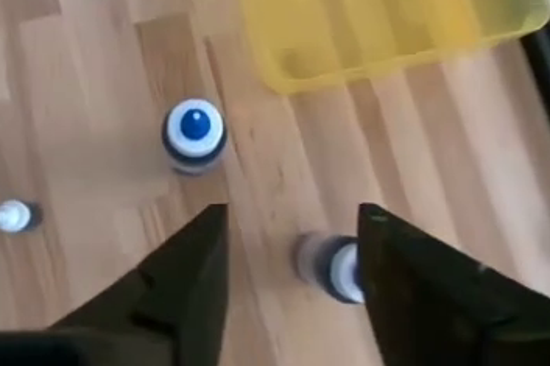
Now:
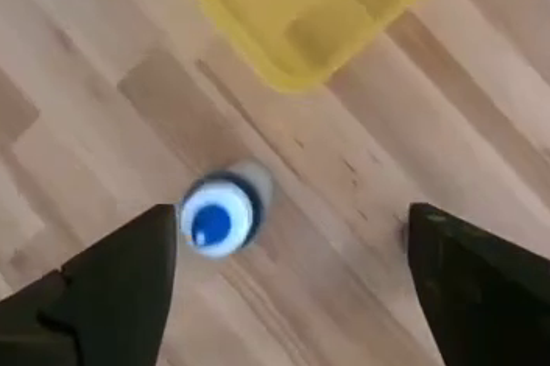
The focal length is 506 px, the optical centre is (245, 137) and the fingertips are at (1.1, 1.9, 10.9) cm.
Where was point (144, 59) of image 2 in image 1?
[168, 16]
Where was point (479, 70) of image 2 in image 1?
[399, 148]
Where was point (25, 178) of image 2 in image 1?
[16, 53]
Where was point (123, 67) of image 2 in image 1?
[148, 14]
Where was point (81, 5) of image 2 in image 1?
out of view
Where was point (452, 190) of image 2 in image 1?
[346, 223]
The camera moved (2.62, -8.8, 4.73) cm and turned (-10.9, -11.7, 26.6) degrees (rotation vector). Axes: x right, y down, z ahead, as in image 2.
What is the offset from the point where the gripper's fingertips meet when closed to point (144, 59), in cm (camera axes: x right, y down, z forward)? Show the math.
Match in image 1: (168, 16)
Lens distortion: small
With the camera's turn undone = (168, 16) rotated by (10.9, 11.7, -26.6) degrees = (197, -58)
Disparity in y = -58 - 59 = -117 px
Pixels from centre = -58 - 137 = -195 px
Depth = (focal length * move down - pixels from centre * move ahead) / disparity = (506 * (-8.8) - (-195) * 4.73) / (-117) = (-4452.8 - (-922.35)) / (-117) = -3530.45 / (-117) = 30.2 cm
Right of the camera = (x - centre x) * depth / focal length = (144 - 245) * 30.2 / 506 = -6.0 cm
Down from the camera = (y - centre y) * depth / focal length = (59 - 137) * 30.2 / 506 = -4.7 cm
Offset = (right, down, depth) - fingertips = (-6.0, -4.7, 30.2) - (1.1, 1.9, 10.9) = (-7.1, -6.6, 19.3) cm
Between the fingers? no
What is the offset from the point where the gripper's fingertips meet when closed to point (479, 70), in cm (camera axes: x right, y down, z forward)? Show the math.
Match in image 1: (399, 148)
Lens distortion: small
With the camera's turn undone = (399, 148) rotated by (10.9, 11.7, -26.6) degrees = (487, -54)
Disparity in y = -54 - 70 = -124 px
Pixels from centre = -54 - 137 = -191 px
Depth = (focal length * move down - pixels from centre * move ahead) / disparity = (506 * (-8.8) - (-191) * 4.73) / (-124) = (-4452.8 - (-903.43)) / (-124) = -3549.37 / (-124) = 28.6 cm
Right of the camera = (x - centre x) * depth / focal length = (479 - 245) * 28.6 / 506 = 13.2 cm
Down from the camera = (y - centre y) * depth / focal length = (70 - 137) * 28.6 / 506 = -3.8 cm
Offset = (right, down, depth) - fingertips = (13.2, -3.8, 28.6) - (1.1, 1.9, 10.9) = (12.1, -5.7, 17.7) cm
Between the fingers? no
